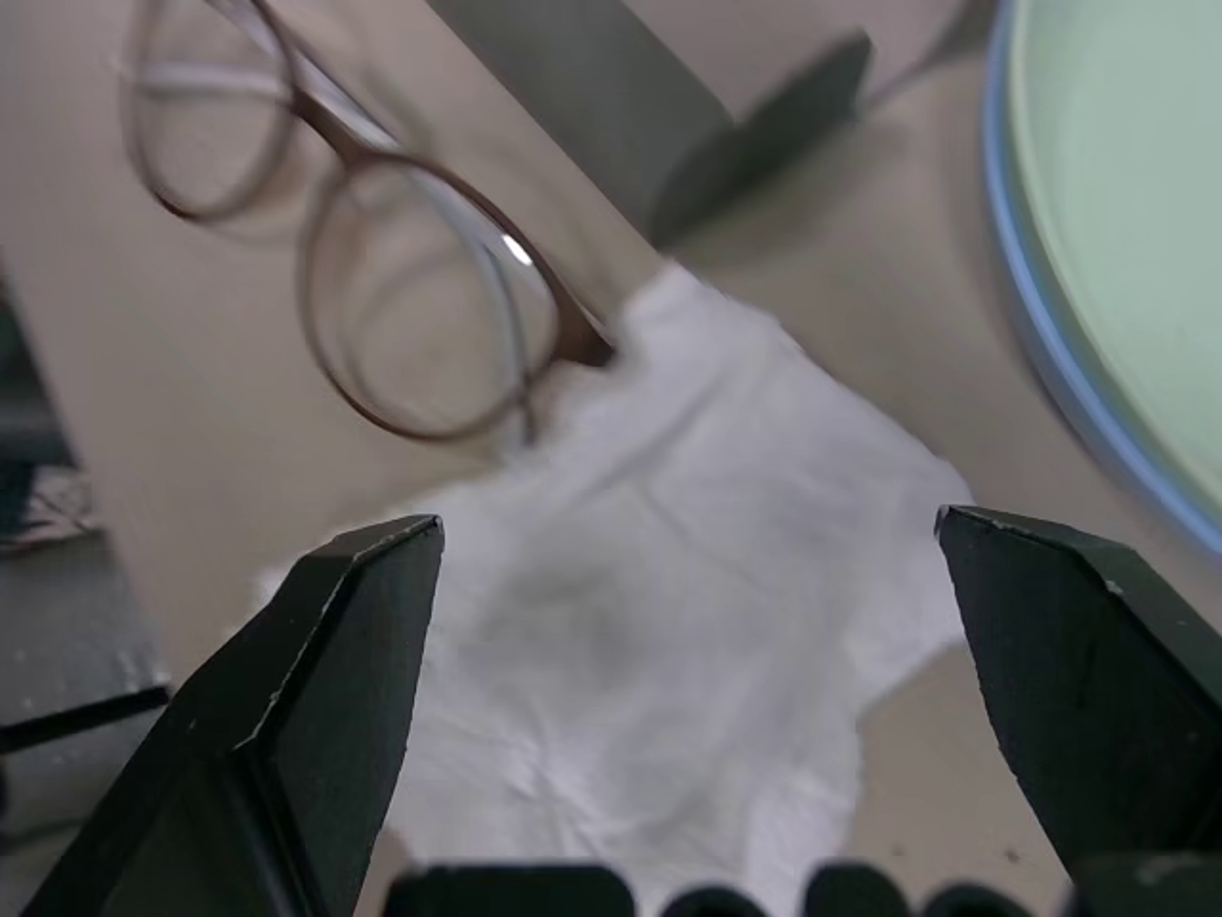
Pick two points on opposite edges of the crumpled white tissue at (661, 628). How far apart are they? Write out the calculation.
Physical size ≈ 8.7 cm
Endpoints: (434, 495), (860, 746)
Size in pixels = sqrt((860 - 434)^2 + (746 - 495)^2) = 494 px
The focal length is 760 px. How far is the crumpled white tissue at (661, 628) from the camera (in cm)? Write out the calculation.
Distance = focal length * physical size / size in pixels = 760 * 8.7 / 494 = 13.4 cm
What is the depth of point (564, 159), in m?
0.153
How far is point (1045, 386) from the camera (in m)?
0.137
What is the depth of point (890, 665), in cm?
12.9
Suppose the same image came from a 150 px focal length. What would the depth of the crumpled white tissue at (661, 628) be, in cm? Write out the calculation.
Distance = focal length * physical size / size in pixels = 150 * 8.7 / 494 = 2.6 cm
